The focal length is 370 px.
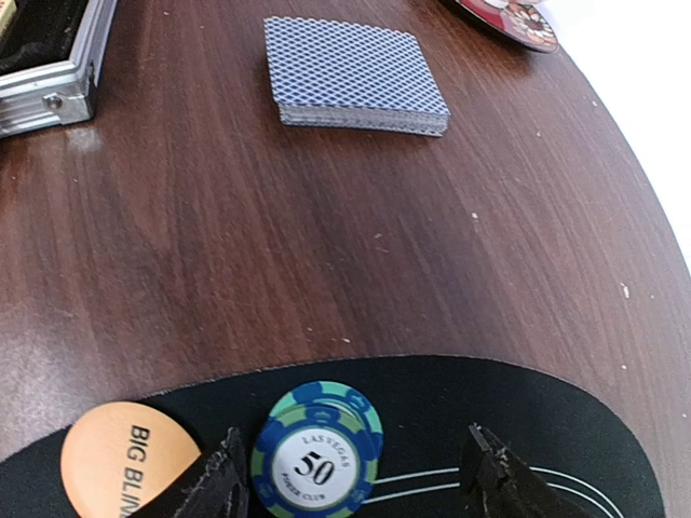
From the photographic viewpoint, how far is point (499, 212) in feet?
0.59

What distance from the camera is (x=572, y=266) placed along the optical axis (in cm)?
18.8

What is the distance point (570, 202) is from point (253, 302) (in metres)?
0.20

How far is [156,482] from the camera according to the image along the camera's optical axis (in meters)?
0.08

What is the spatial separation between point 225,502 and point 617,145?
39.8 cm

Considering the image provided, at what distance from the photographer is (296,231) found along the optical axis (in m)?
0.14

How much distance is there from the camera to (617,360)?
0.585 ft

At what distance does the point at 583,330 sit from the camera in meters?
0.17

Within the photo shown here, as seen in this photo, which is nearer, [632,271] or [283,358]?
[283,358]

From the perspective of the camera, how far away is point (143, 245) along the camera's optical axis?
115mm

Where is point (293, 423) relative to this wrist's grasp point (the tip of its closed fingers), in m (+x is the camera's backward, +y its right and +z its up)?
(-0.009, -0.019, 0.005)

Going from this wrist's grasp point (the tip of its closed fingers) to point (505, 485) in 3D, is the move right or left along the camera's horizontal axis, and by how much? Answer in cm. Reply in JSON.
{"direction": "right", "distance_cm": 3.2}

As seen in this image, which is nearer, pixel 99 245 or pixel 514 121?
pixel 99 245

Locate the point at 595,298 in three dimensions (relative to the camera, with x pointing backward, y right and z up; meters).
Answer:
(-0.188, 0.149, -0.025)

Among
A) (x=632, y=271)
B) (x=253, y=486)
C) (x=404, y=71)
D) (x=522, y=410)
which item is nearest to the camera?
(x=253, y=486)

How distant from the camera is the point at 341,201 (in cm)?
14.8

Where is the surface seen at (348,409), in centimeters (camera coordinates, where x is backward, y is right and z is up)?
(-11.2, -0.1, -5.0)

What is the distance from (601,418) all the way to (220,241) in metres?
0.21

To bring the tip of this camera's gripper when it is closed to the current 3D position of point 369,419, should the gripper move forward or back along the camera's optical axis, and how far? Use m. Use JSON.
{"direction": "forward", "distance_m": 0.023}

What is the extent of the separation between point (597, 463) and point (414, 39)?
0.26 metres

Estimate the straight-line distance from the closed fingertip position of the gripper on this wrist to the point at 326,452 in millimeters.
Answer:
13

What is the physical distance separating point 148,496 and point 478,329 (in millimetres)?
140

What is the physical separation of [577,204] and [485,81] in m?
0.10

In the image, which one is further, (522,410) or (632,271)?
(632,271)

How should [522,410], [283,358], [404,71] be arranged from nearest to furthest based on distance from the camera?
[283,358], [522,410], [404,71]

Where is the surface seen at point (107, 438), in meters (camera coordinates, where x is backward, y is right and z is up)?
(-0.084, -0.073, -0.055)

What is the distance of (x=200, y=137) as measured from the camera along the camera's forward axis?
0.447ft
